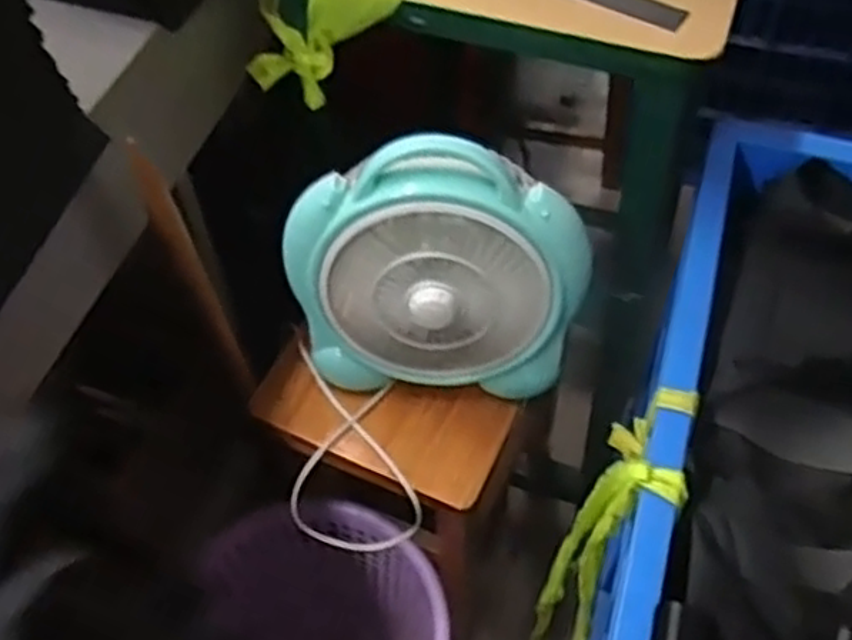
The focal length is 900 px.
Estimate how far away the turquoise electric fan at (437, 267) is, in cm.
74.9
